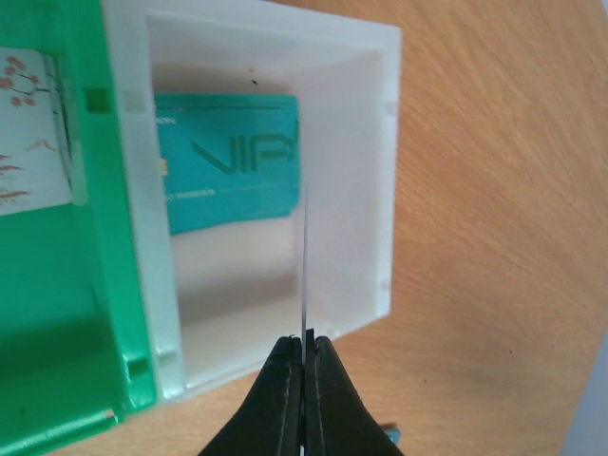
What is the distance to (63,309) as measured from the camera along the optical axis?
0.18m

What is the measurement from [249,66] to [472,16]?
217mm

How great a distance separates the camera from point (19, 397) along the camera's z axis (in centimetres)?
16.0

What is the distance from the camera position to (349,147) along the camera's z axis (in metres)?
0.19

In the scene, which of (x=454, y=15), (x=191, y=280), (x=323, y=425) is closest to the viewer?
(x=323, y=425)

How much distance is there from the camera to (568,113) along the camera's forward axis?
43.2cm

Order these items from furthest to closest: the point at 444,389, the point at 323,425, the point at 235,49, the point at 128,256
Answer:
the point at 444,389 > the point at 235,49 > the point at 128,256 > the point at 323,425

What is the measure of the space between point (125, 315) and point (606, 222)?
69.7cm

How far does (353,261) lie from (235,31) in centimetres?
12.5

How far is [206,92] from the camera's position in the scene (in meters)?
0.20

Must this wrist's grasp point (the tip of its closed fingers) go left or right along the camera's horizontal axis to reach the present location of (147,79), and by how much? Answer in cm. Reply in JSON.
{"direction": "left", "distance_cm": 4.7}

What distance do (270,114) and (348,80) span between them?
0.05 meters

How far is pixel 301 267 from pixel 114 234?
148 mm

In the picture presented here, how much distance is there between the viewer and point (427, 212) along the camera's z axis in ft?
1.07

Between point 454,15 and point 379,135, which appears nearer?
point 379,135

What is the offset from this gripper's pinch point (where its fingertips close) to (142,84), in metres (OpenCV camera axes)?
(-0.049, -0.077, 0.017)

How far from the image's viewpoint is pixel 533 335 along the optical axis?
503 mm

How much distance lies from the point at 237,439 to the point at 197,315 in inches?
7.01

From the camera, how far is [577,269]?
54.3 cm

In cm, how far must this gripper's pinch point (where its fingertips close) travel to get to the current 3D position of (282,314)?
14.7

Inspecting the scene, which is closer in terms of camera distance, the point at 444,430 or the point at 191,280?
the point at 191,280

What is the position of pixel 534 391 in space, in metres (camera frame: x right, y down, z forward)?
(0.346, 0.247, 0.546)

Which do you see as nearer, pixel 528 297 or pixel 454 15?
pixel 454 15

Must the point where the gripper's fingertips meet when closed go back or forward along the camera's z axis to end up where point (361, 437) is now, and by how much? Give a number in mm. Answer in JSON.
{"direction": "back", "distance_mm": 42}

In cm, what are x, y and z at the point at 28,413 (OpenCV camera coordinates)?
(-11.3, 7.8, 15.3)

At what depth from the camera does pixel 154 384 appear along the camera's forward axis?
132mm

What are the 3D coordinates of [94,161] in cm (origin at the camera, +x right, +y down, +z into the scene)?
(-6.1, -1.9, 10.9)
